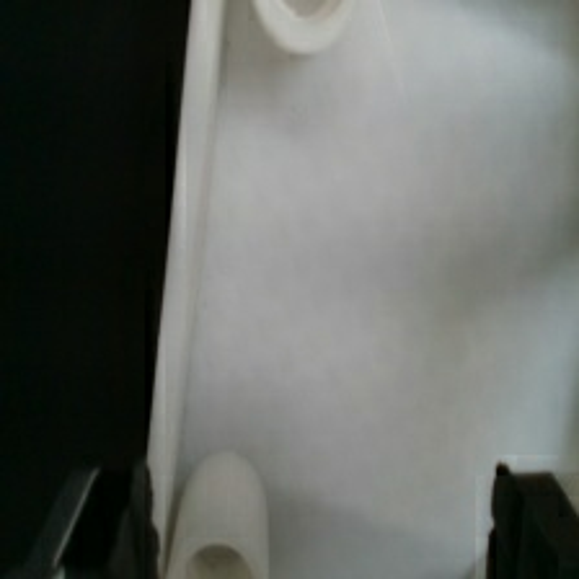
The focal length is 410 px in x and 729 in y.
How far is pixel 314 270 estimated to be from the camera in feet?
0.471

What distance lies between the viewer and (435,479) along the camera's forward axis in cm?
16.1

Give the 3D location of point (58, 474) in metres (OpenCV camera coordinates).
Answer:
(-0.087, 0.039, 0.152)

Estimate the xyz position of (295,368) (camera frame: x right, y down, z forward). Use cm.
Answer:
(0.1, 1.7, 14.9)

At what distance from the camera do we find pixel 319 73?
0.133 meters

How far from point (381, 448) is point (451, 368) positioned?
1.23 inches

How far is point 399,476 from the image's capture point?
0.526ft

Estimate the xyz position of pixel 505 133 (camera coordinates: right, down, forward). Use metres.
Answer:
(0.072, -0.029, 0.139)

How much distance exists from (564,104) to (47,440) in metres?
0.193

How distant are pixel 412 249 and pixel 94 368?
0.115m

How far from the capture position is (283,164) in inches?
5.38

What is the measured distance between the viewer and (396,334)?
0.150 metres

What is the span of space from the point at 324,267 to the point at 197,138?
0.054m

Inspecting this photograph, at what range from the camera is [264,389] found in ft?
0.492

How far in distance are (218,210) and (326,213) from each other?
0.121 feet

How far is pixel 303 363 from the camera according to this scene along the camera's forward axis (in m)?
0.149

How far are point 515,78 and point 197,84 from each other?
0.103m

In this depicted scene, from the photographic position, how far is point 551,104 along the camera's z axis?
5.43 inches

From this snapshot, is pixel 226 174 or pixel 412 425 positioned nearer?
pixel 226 174
